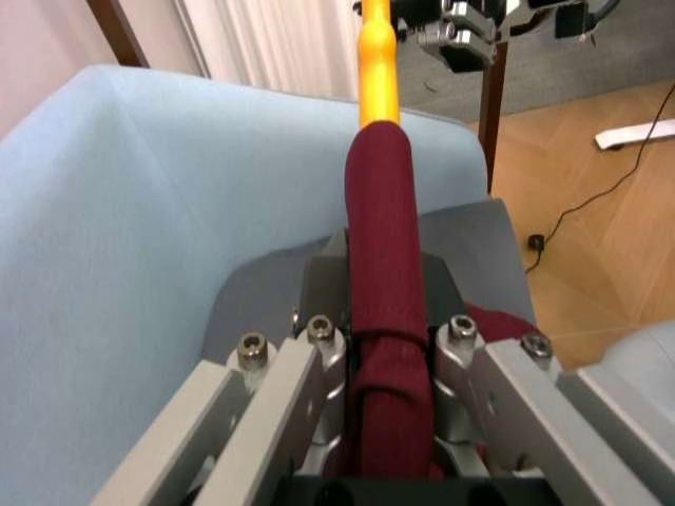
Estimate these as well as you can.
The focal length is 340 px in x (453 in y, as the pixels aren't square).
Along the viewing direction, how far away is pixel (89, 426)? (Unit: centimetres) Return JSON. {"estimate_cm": 45.8}
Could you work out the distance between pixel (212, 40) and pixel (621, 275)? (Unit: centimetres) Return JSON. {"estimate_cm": 129.6}
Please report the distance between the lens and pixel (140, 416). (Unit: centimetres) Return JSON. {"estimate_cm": 53.5}
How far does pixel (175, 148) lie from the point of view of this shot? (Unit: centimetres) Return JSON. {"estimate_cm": 61.9}
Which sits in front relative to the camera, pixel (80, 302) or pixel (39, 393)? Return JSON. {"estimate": "pixel (39, 393)"}
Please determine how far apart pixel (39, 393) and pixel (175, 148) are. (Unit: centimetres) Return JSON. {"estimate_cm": 34.7}
